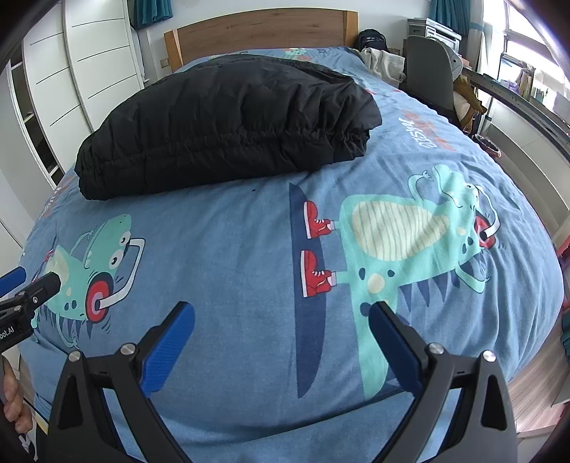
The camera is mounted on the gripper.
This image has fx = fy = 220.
(1) Find the depth of the surface at (176, 266).
Solution: Depth: 223 millimetres.
(2) Depth reading at the surface at (383, 234)?
Solution: Depth: 223 millimetres.
(3) What is the distance between the camera and the surface at (437, 269)?
Solution: Looks like 194 millimetres.
(4) How far does the surface at (362, 131) lie from the point of view of this shot?
Solution: It's roughly 235 millimetres from the lens.
(5) Please report the distance between the lens and the surface at (180, 121).
Solution: About 219 millimetres.
(6) Estimate the real-world distance between the surface at (383, 234) and the surface at (176, 266).
Solution: Roughly 232 millimetres.
(7) What distance separates the surface at (149, 160) from the camera?
Solution: 238 millimetres.
